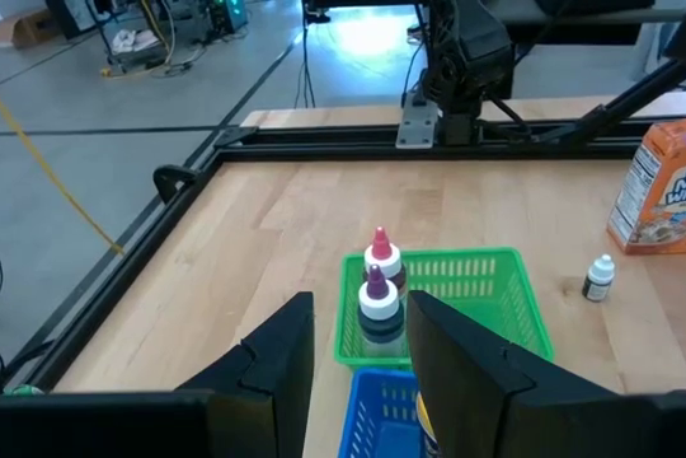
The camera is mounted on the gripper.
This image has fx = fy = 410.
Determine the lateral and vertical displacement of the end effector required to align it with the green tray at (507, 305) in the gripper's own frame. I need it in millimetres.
Jog 148 millimeters to the right and 121 millimeters down.
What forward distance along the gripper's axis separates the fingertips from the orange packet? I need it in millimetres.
235 millimeters from the fingertips.
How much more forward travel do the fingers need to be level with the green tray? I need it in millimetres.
The green tray is 210 millimeters ahead.
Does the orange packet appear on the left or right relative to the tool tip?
Going by the photo, right.
